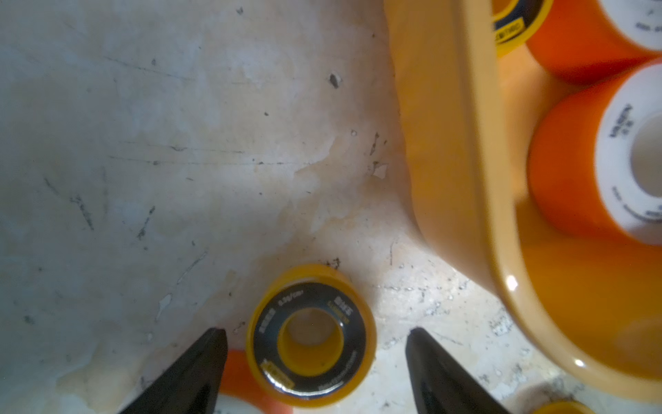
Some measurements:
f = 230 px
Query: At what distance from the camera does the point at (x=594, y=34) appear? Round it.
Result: ~9 centimeters
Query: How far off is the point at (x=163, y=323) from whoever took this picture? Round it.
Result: ~11 centimeters
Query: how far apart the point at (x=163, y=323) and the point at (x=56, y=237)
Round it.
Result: ~6 centimeters
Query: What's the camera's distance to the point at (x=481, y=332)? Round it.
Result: ~12 centimeters
